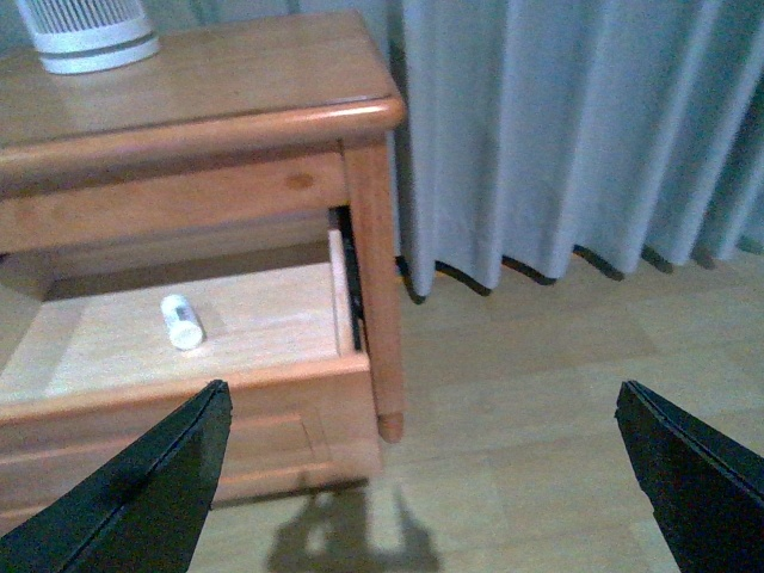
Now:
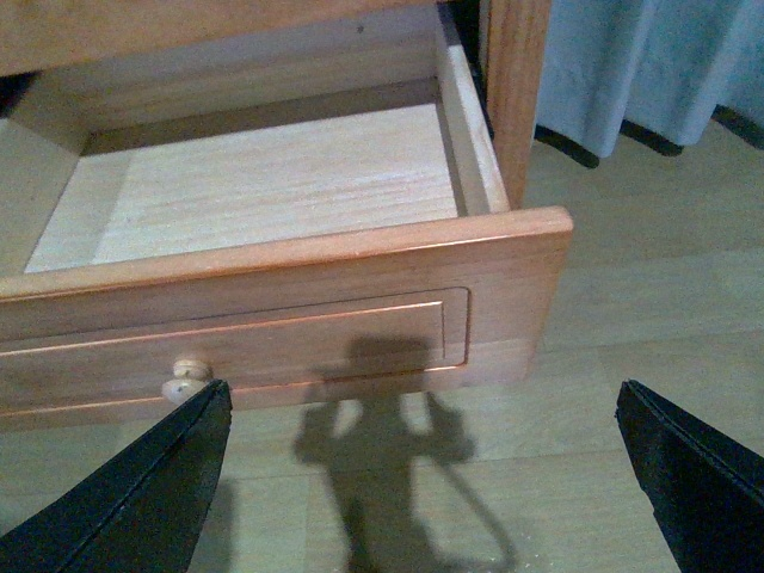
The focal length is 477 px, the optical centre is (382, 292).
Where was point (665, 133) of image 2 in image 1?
[538, 268]
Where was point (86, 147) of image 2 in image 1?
[48, 294]
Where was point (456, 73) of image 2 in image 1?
[333, 249]
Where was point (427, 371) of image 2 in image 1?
[306, 472]
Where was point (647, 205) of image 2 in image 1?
[528, 327]
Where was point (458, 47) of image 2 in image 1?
[337, 231]
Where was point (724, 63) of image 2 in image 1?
[567, 220]
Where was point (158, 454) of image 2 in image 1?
on the gripper
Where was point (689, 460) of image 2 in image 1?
on the gripper
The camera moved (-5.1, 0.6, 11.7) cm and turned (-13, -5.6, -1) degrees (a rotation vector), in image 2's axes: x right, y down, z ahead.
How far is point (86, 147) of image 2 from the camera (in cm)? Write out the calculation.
Same point in image 1: (48, 294)
Lens distortion: small
Corrected for the turn = (48, 294) rotated by (13, 5.6, 1) degrees = (107, 182)
Shift in y = 182 − 147 = 35 px
Pixels from centre = 182 − 292 = -110 px
Depth = (focal length × move down − pixels from centre × move ahead) ÷ shift = (477 × 0.6 − (-110) × 11.7) ÷ 35 = (286.2 − (-1287)) ÷ 35 = 1573.2 ÷ 35 = 44.9 cm
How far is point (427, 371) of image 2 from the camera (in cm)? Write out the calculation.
Same point in image 1: (306, 472)
Lens distortion: small
Corrected for the turn = (306, 472) rotated by (13, 5.6, 1) degrees = (354, 354)
Shift in x = 354 − 427 = -73 px
Pixels from centre = 354 − 382 = -28 px
Depth = (focal length × move right − pixels from centre × move ahead) ÷ shift = (477 × (-5.1) − (-28) × 11.7) ÷ (-73) = (-2432.7 − (-327.6)) ÷ (-73) = -2105.1 ÷ (-73) = 28.8 cm
